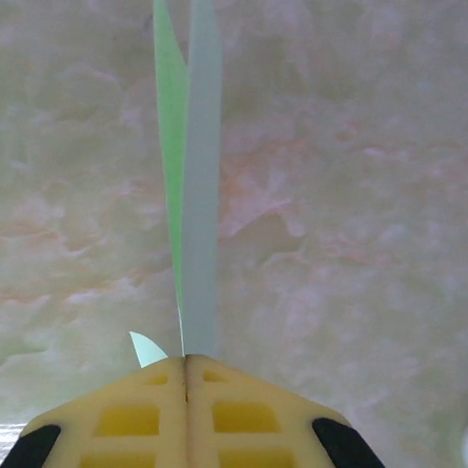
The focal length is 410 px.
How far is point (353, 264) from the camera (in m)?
0.264
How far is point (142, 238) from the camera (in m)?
0.228
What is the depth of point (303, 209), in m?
0.255
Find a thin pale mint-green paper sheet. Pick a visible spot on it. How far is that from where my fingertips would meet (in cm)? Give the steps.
Where the fingertips would meet: at (185, 376), depth ≈ 9.3 cm
Thin pale mint-green paper sheet: at (189, 95), depth ≈ 23.8 cm
Ahead = object depth − fingertip depth = 23.8 − 9.3 = 14.5 cm
Right of the fingertips ≈ 0.5 cm
Down from the fingertips ≈ -10.7 cm
Distance = √(ahead² + right² + down²) = √(14.5² + 0.5² + (-10.7)²) = 18.0 cm
